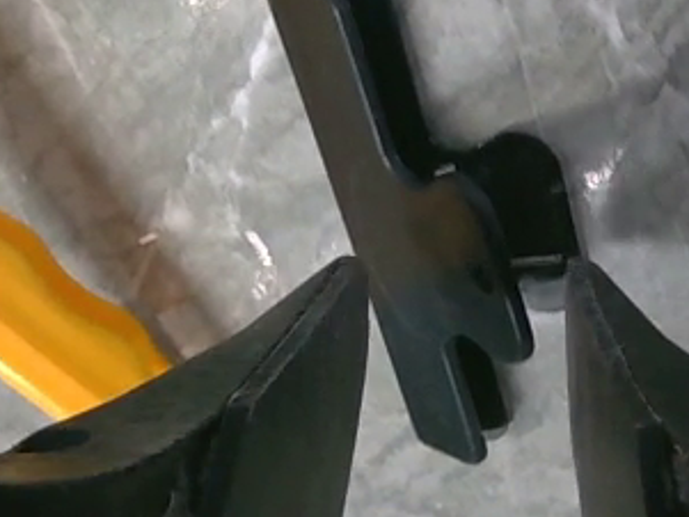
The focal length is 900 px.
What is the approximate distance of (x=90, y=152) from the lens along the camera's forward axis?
0.204 meters

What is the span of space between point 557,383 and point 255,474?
10.3 centimetres

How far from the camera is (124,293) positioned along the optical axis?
0.734ft

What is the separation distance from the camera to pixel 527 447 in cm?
19.1

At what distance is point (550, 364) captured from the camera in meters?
0.177

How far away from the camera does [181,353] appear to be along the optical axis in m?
0.226

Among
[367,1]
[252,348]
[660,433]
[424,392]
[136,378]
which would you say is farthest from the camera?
[136,378]

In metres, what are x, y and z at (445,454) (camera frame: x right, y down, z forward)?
(0.023, 0.043, 0.203)

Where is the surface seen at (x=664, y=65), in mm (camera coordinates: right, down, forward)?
(50, -30, 134)

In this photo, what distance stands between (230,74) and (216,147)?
0.057ft

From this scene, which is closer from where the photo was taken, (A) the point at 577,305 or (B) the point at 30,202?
(A) the point at 577,305

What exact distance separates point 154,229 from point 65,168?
0.024 m

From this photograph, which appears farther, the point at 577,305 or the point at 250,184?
the point at 250,184

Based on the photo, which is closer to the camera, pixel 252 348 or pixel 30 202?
pixel 252 348

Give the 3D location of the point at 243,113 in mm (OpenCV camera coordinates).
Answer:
(-19, -28, 179)

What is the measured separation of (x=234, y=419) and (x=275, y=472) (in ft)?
0.035

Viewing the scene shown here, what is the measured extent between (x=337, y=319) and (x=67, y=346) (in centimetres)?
9.5

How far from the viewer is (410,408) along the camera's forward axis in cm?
19.3

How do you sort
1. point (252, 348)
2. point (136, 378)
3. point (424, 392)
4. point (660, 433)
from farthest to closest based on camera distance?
point (136, 378), point (424, 392), point (252, 348), point (660, 433)

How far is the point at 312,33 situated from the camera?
0.152m

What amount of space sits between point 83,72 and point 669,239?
0.400 feet

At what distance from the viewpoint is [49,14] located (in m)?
0.188

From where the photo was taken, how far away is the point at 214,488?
77mm
